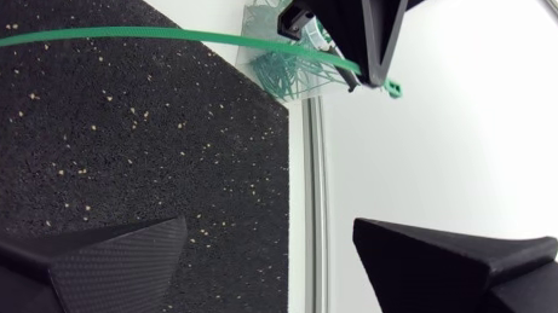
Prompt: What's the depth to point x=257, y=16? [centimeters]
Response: Approximately 49.2 cm

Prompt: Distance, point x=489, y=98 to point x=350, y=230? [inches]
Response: Approximately 16.2 in

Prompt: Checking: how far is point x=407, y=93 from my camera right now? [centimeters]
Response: Approximately 56.6 cm

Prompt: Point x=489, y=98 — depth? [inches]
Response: Approximately 17.3 in

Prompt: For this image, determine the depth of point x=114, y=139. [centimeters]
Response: Approximately 25.2 cm

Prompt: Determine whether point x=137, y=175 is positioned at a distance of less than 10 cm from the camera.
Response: No

